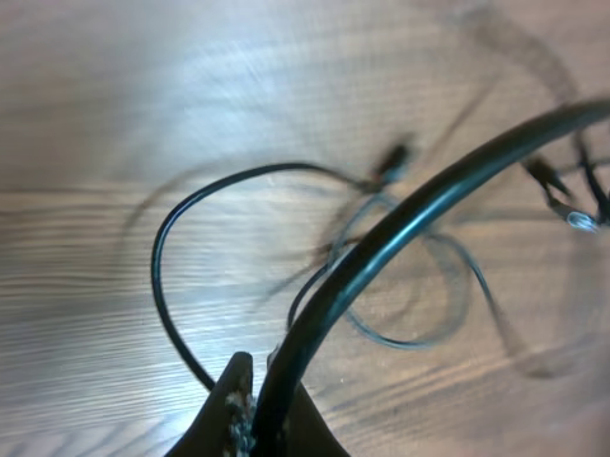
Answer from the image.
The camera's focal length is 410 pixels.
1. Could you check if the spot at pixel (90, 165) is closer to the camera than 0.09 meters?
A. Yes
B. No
B
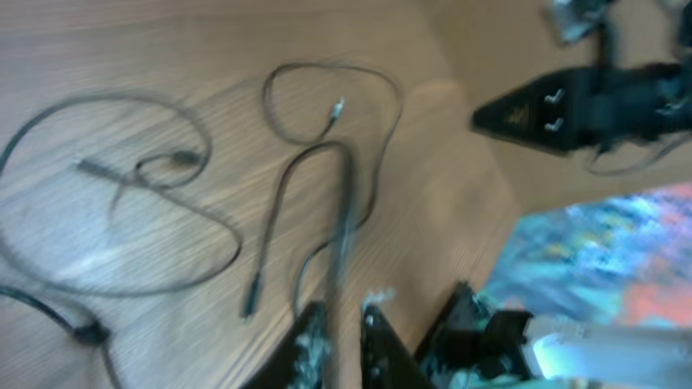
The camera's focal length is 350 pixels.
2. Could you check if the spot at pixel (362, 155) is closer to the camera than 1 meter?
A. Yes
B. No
A
